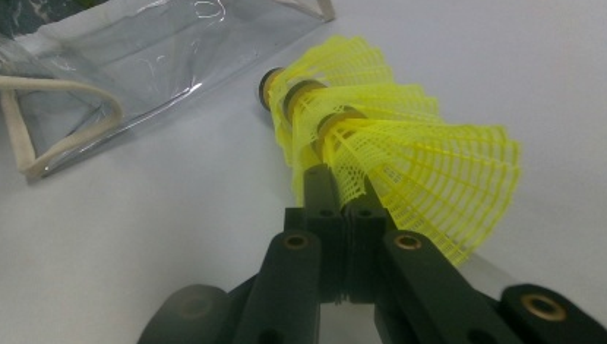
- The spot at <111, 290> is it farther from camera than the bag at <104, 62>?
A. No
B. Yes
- A
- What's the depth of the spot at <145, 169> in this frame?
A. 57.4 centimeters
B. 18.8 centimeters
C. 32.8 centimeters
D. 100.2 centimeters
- B
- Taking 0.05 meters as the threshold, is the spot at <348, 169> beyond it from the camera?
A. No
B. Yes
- B
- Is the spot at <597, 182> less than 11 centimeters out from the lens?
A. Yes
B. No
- B
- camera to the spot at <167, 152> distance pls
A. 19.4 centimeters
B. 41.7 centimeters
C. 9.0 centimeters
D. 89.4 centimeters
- A
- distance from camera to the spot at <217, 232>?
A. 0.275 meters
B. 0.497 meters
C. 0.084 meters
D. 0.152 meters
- D
